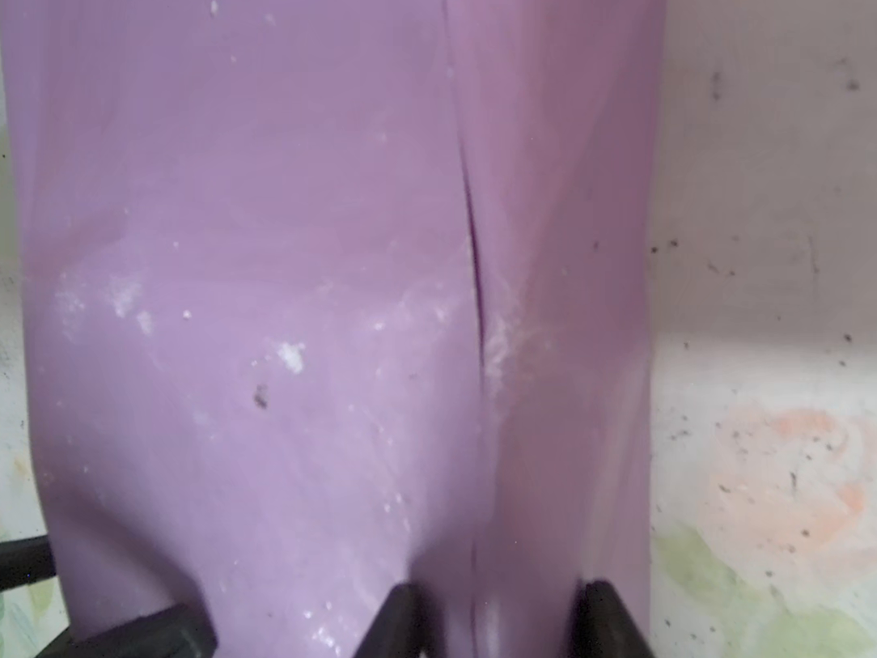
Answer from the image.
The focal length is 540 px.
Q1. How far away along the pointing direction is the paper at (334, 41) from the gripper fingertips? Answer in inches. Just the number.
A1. 1.1

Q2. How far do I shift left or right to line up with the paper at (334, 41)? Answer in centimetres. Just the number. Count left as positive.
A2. +2.4

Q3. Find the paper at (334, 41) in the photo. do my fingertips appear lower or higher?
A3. lower

